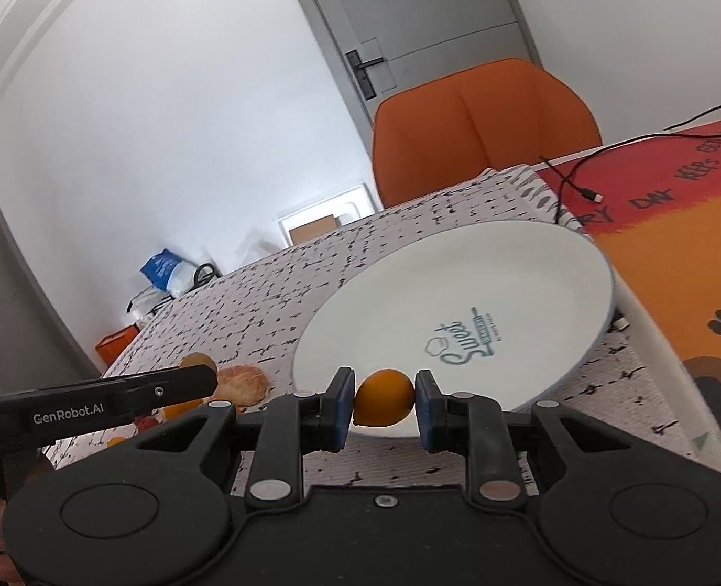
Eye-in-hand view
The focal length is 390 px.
Operator: How far off is the spot at pixel [484, 204] from whoever took this picture? (Unit: mm)
Robot: ~421 mm
Operator: Which is further off, the spot at pixel [247, 420] or the spot at pixel [113, 128]?
Robot: The spot at pixel [113, 128]
Operator: How far into the scene is the spot at pixel [165, 318], counting from the camera? (Unit: mm)
Robot: ~615 mm
Operator: How far back from the lens is the spot at pixel [587, 76]? (Unit: mm)
Robot: ~1006 mm
Operator: I'd like to know how much farther the spot at pixel [239, 26] is than the spot at pixel [396, 166] from where the camera is. (Unit: mm)
Robot: ~706 mm
Operator: Estimate the real-world distance between the spot at pixel [113, 128] and the spot at pixel [484, 204]. (Unit: mm)
Robot: ~2138 mm
